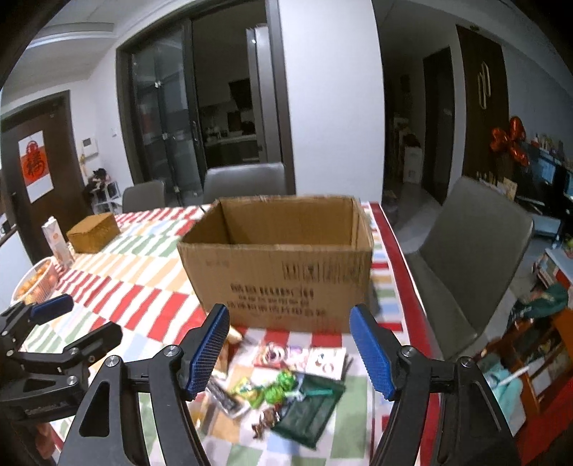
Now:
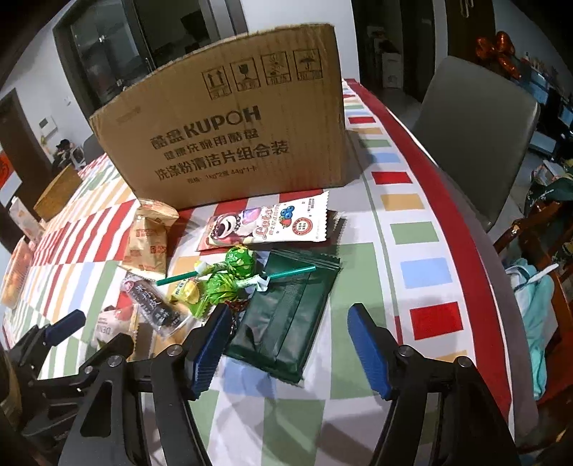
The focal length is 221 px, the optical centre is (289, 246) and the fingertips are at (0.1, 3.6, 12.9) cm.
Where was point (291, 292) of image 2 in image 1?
[316, 401]
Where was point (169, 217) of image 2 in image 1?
[234, 338]
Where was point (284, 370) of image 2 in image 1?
[306, 441]
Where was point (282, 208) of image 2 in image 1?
[316, 353]
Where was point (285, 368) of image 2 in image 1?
[307, 440]
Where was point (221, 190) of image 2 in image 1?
[271, 322]
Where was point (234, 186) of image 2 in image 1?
[282, 323]
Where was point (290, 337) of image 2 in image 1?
[312, 425]
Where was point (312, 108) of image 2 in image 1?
[347, 297]
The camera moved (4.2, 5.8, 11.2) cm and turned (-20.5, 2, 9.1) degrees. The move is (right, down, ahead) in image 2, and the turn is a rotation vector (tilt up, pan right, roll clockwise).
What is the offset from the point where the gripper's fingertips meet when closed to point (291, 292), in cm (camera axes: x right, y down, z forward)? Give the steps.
Match in image 1: (316, 401)
Lens distortion: too large to triangulate
Estimated depth ≈ 14.0 cm
Right of the camera = (x − centre x) × depth / focal length = (291 − 289) × 14.0 / 221 = 0.1 cm
Down from the camera = (y − centre y) × depth / focal length = (292 − 246) × 14.0 / 221 = 2.9 cm
Offset = (right, down, depth) − fingertips = (0.1, 2.9, 14.0) − (0.1, 3.6, 12.9) = (0.0, -0.7, 1.1) cm
Is that point where the fingertips would close? maybe
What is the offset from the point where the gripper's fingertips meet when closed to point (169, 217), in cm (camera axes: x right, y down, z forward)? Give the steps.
Match in image 1: (234, 338)
Lens distortion: too large to triangulate
Estimated depth ≈ 18.1 cm
Right of the camera ≈ -11.1 cm
Down from the camera ≈ -2.7 cm
Offset = (right, down, depth) − fingertips = (-11.1, -2.7, 18.1) − (0.1, 3.6, 12.9) = (-11.2, -6.3, 5.2) cm
Is that point where the fingertips would close? no
